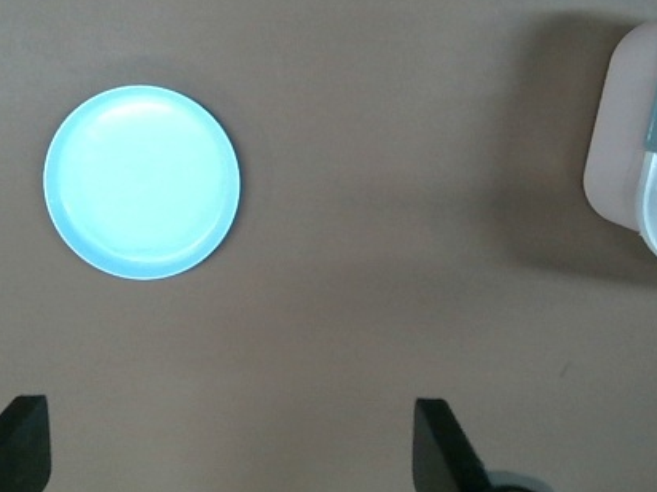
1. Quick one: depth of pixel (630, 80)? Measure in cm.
Depth: 55.3 cm.
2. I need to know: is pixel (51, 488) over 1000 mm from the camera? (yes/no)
no
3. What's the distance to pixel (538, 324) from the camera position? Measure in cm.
About 66.6 cm.
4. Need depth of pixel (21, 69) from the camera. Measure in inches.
It's 21.6 in away.
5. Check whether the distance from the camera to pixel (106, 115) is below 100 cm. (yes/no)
yes
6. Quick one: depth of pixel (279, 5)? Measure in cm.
I'd estimate 56.8 cm.
